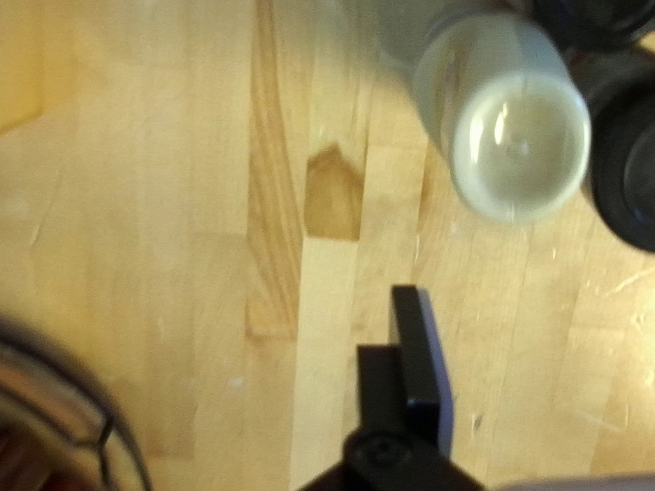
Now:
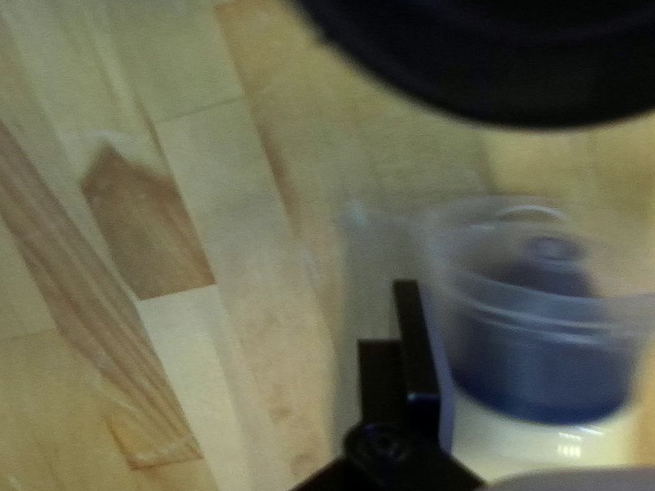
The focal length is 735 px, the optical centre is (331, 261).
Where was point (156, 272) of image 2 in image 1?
[326, 223]
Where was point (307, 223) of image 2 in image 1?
[427, 225]
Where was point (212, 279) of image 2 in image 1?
[357, 238]
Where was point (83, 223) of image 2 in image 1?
[298, 181]
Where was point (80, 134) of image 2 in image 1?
[324, 133]
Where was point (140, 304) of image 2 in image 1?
[306, 239]
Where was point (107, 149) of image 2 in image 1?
[334, 147]
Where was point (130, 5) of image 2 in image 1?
[388, 79]
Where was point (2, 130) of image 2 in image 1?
[277, 114]
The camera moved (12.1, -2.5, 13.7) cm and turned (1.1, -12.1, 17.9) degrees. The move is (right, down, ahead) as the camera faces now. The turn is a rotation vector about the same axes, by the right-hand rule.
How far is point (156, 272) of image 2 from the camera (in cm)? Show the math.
Same point in image 1: (326, 223)
Lens distortion: small
Without the rotation = (326, 223) rotated by (-1.1, 12.1, -17.9) degrees = (471, 215)
Shift in x = 471 - 156 = 315 px
Pixels from centre = 471 - 331 = 140 px
Depth = (focal length · move right - pixels from centre · move ahead) / shift = (735 · 12.1 - 140 · 13.7) / 315 = (8893.5 - 1918) / 315 = 6975.5 / 315 = 22.1 cm
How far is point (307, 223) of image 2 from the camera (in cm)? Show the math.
Same point in image 1: (427, 225)
Lens distortion: small
Without the rotation = (427, 225) rotated by (-1.1, 12.1, -17.9) degrees = (574, 184)
Shift in x = 574 - 307 = 267 px
Pixels from centre = 574 - 331 = 243 px
Depth = (focal length · move right - pixels from centre · move ahead) / shift = (735 · 12.1 - 243 · 13.7) / 267 = (8893.5 - 3329.1) / 267 = 5564.4 / 267 = 20.8 cm
